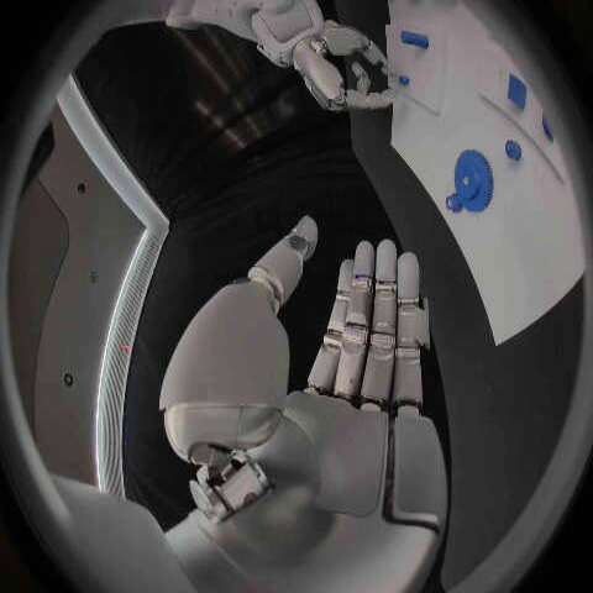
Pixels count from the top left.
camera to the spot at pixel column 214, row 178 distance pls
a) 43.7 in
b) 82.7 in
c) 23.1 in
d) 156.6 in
a

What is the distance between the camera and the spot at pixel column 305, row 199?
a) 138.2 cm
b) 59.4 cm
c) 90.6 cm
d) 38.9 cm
c

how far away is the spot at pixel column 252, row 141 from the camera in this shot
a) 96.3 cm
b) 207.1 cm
a

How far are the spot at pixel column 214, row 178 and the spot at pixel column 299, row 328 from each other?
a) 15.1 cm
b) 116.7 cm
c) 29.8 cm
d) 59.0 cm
b

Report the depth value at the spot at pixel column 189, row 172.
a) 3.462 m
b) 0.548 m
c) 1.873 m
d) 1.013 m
d

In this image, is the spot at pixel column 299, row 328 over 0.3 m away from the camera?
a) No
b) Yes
b

